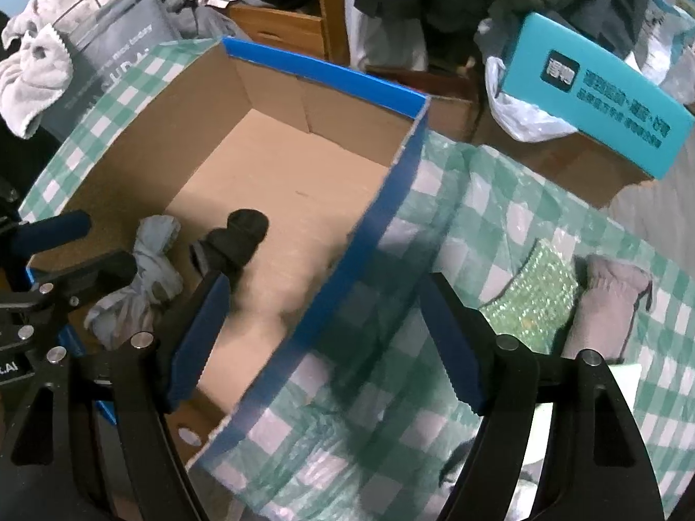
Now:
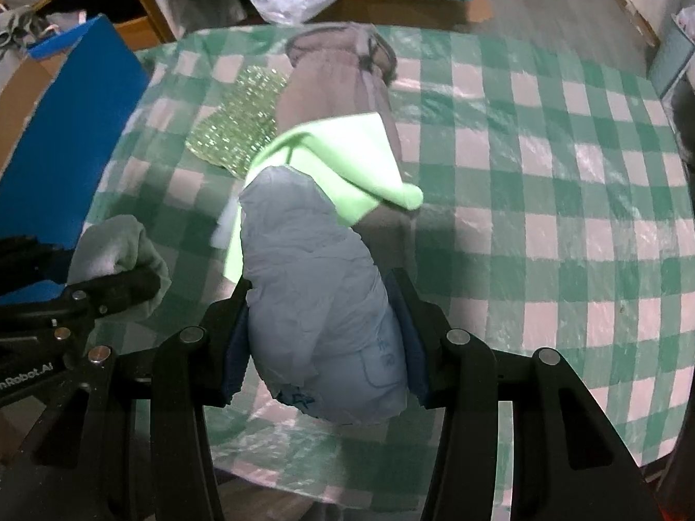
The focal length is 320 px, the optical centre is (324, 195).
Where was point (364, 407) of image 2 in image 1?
moved
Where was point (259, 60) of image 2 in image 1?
[547, 230]
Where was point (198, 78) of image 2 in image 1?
[490, 224]
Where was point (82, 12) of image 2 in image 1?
out of view
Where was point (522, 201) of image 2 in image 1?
[649, 405]
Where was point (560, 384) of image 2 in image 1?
on the gripper
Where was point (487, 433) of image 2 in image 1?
on the gripper
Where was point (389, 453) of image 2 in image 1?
out of view
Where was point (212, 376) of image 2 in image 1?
on the gripper
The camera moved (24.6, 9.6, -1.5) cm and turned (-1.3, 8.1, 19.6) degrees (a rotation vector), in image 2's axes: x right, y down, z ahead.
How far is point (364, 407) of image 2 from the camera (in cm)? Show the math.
Match in image 1: it moved, so can't triangulate
Depth ≈ 7.8 cm
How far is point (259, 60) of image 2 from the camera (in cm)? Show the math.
Match in image 1: (547, 230)
Lens distortion: too large to triangulate
Depth ≈ 30.3 cm
